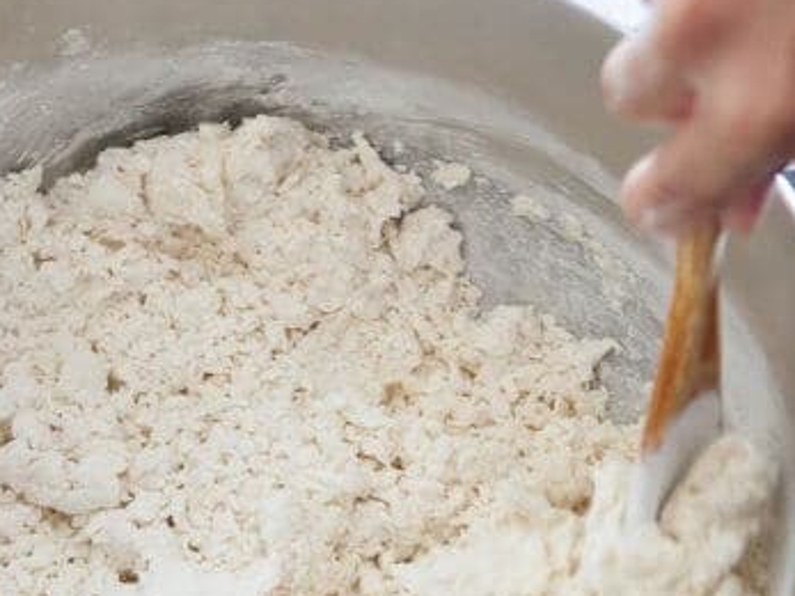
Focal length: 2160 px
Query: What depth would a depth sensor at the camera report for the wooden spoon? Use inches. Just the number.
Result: 24
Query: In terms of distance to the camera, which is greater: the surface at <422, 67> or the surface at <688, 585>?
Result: surface at <422, 67>
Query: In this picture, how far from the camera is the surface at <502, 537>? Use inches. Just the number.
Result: 26
